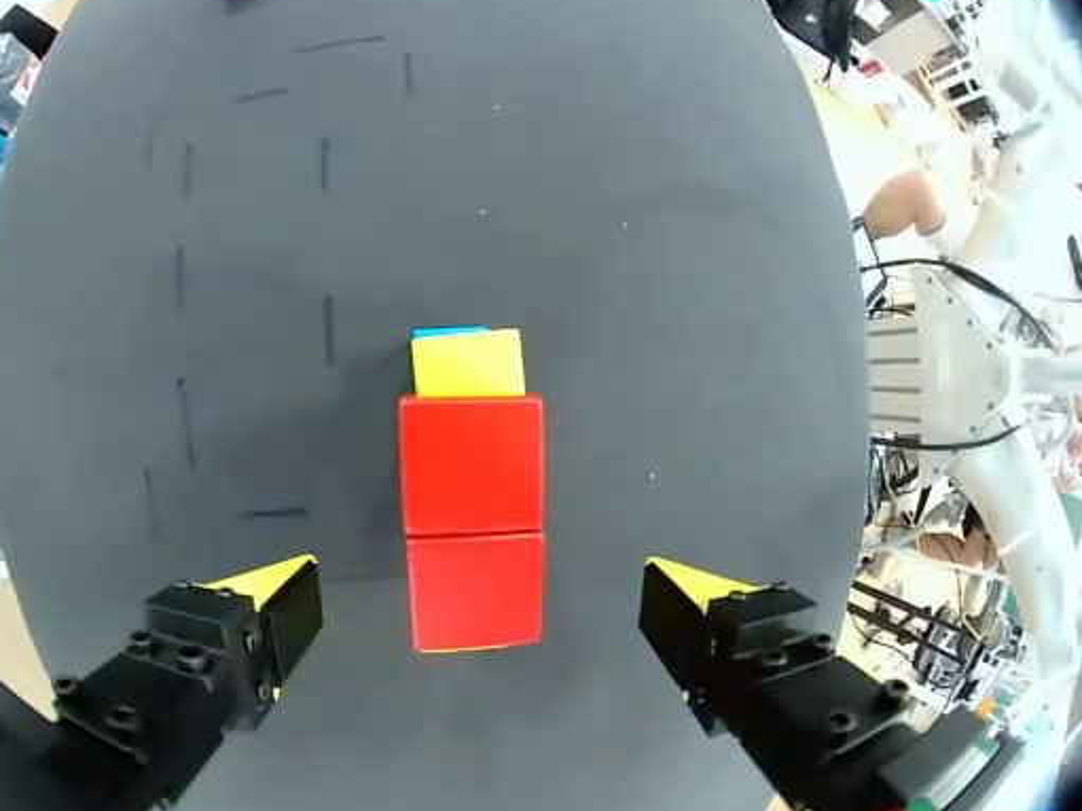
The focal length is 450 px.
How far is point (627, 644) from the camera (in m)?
0.23
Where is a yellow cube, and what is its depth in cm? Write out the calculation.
Pixel: (464, 365)
Edges: (413, 370), (521, 361)
Size in pixels = √((521 - 413)² + (370 - 361)²) = 108 px
Physical size ≈ 3.0 cm
Depth = focal length × physical size / size in pixels = 450 × 3.0 / 108 = 12.5 cm
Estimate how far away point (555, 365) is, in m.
0.22
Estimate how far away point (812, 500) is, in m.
0.24
